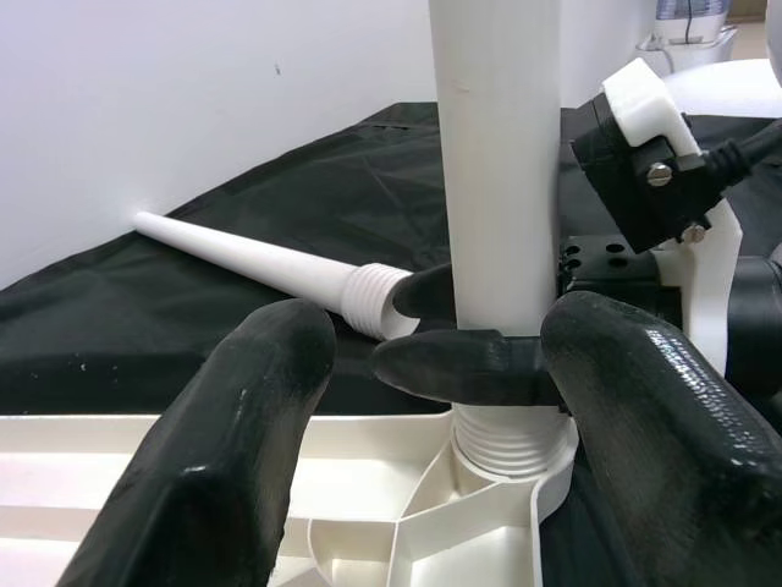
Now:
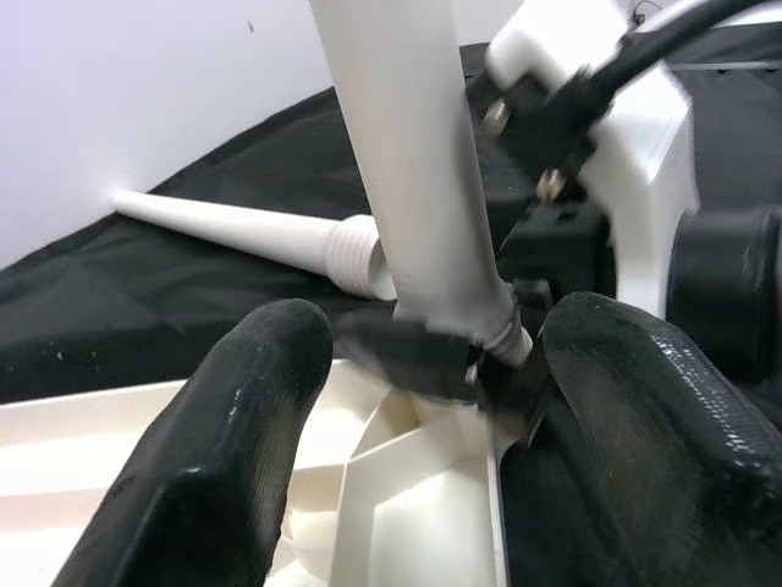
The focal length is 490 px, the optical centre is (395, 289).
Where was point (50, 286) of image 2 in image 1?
[72, 299]
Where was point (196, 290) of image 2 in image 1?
[215, 316]
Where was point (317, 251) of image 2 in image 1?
[334, 291]
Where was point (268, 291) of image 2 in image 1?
hidden
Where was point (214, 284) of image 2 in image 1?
[233, 312]
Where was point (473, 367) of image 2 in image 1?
moved
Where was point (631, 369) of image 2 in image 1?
on the gripper
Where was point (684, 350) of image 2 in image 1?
on the gripper
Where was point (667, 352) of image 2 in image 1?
on the gripper
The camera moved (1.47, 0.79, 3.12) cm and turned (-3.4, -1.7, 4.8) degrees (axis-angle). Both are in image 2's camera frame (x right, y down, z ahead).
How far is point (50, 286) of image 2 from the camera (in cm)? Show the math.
In image 1: (72, 299)
Lens distortion: small
With the camera's turn undone = (72, 299) rotated by (3.4, 1.7, -4.8) degrees = (93, 296)
Disparity in x = 93 - 50 = 43 px
Pixels from centre = 93 - 395 = -302 px
Depth = (focal length * move right - pixels from centre * move ahead) / disparity = (490 * 1.47 - (-302) * 3.12) / 43 = (720.3 - (-942.24)) / 43 = 1662.54 / 43 = 38.7 cm
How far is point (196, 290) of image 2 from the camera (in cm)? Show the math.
In image 1: (215, 316)
Lens distortion: small
With the camera's turn undone = (215, 316) rotated by (3.4, 1.7, -4.8) degrees = (233, 301)
Disparity in x = 233 - 196 = 37 px
Pixels from centre = 233 - 395 = -162 px
Depth = (focal length * move right - pixels from centre * move ahead) / disparity = (490 * 1.47 - (-162) * 3.12) / 37 = (720.3 - (-505.44)) / 37 = 1225.74 / 37 = 33.1 cm
